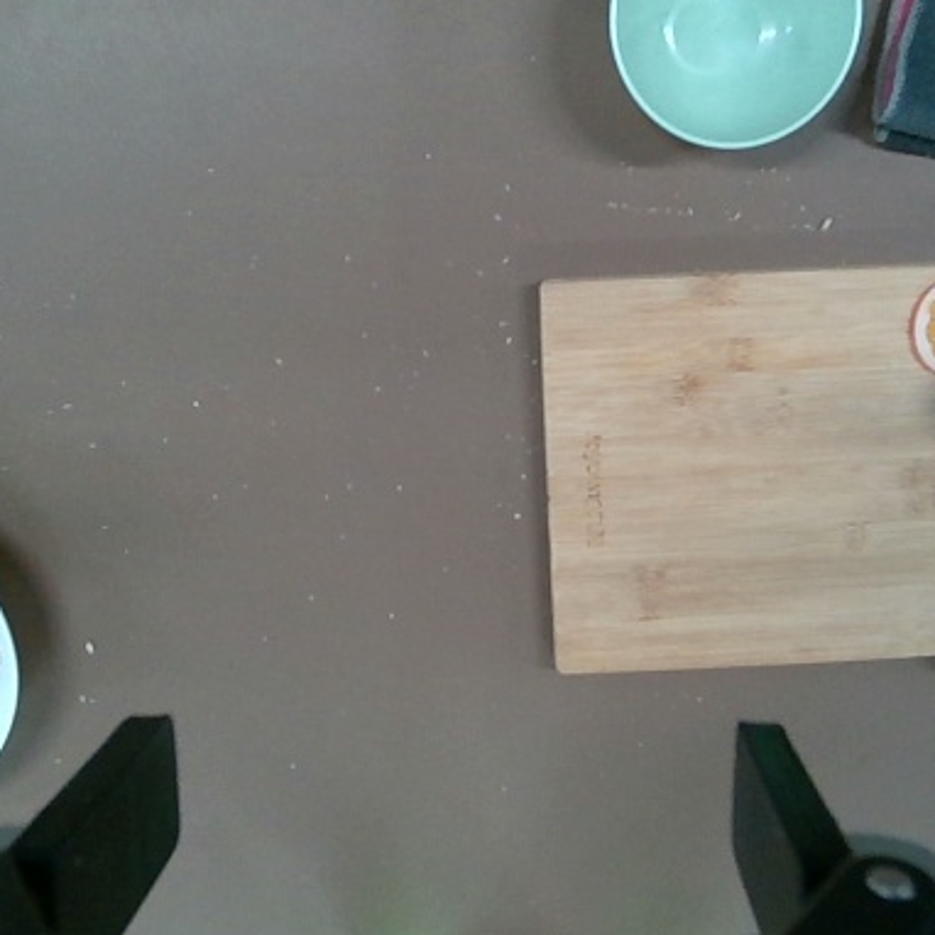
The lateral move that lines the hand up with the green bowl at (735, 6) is 4.7 inches to the right.
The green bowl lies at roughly 18.9 inches from the camera.
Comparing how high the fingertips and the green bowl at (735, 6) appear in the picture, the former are lower.
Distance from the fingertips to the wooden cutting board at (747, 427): 15.6 inches.
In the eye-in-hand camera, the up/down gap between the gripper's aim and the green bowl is 8.7 inches up.
